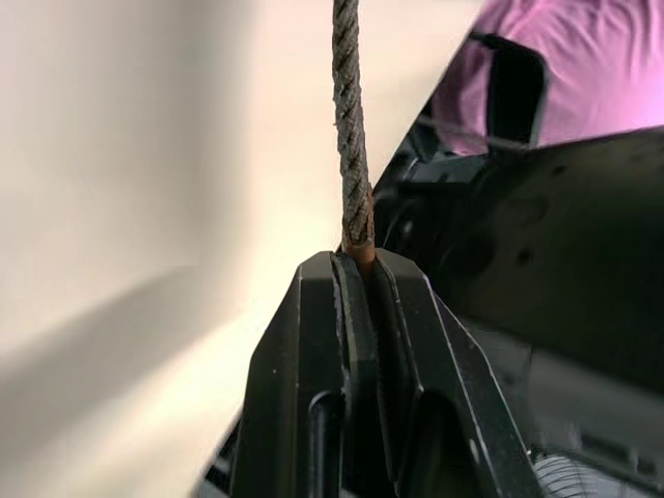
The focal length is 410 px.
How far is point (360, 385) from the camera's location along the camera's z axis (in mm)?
62

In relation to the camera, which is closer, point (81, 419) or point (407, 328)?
point (407, 328)

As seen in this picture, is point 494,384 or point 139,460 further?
point 139,460

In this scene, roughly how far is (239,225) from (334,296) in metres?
0.068

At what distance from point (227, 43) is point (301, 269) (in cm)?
7.2

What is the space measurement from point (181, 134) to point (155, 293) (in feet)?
0.144

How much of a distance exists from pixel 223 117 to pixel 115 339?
6.7cm

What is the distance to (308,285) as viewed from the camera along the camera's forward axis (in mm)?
71

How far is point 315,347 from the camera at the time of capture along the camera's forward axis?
6.0cm

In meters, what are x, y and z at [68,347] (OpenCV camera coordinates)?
(-0.065, 0.025, 0.100)

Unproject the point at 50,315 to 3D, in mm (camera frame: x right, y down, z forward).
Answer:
(-67, 16, 96)

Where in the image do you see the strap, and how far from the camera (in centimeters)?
(349,125), 8.4 centimeters

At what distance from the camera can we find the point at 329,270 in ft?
0.251

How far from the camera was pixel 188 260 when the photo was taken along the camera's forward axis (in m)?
0.118

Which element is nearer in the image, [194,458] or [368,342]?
[368,342]

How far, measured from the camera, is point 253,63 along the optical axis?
0.117 meters

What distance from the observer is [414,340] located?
2.45 inches

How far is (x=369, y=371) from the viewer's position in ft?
0.202
